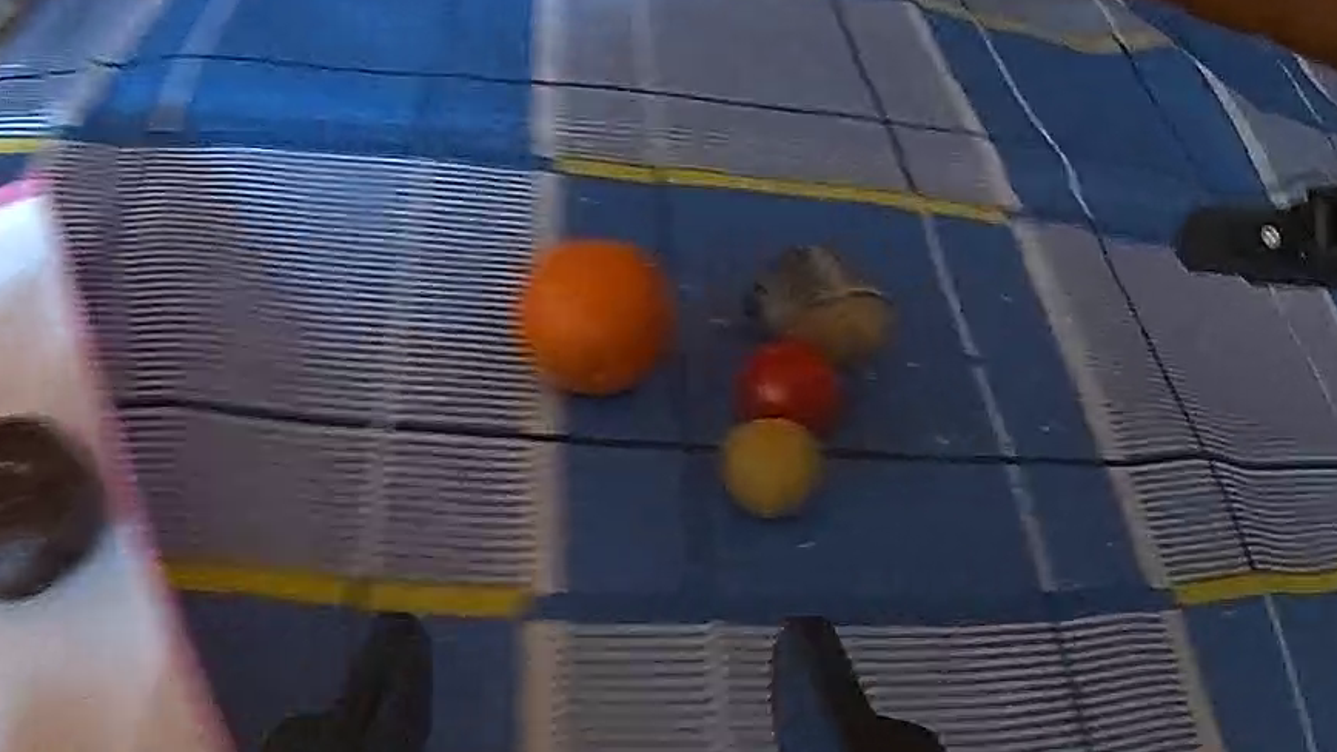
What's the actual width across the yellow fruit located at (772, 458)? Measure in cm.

2.4 cm

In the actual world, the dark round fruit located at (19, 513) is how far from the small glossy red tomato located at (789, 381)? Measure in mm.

187 mm

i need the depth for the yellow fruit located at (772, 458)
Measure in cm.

22.3 cm

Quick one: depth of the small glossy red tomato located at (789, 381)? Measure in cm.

23.8 cm

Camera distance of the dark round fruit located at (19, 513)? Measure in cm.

17.6 cm

